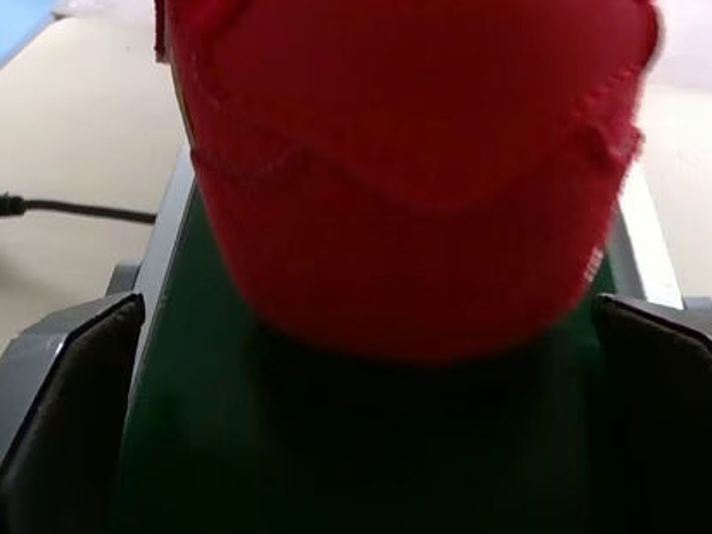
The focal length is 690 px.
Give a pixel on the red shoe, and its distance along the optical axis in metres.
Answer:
(412, 125), 0.067 metres

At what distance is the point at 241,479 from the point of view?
0.092 m

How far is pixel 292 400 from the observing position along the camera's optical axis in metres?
0.099

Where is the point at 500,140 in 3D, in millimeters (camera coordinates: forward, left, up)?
(69, -14, 12)

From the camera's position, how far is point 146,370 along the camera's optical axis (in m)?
0.105

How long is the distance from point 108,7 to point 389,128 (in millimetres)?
298

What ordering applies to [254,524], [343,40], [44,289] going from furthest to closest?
1. [44,289]
2. [254,524]
3. [343,40]

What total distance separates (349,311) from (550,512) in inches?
1.46

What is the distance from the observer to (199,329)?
0.109 metres

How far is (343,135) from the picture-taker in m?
0.069

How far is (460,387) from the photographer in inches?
3.86

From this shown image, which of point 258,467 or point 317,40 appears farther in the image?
point 258,467

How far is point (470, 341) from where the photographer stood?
88 millimetres

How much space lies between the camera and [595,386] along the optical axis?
98mm

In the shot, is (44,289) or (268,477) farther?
(44,289)

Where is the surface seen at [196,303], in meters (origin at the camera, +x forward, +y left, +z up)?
(0.112, 0.026, -0.006)

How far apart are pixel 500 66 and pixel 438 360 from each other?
0.042 m
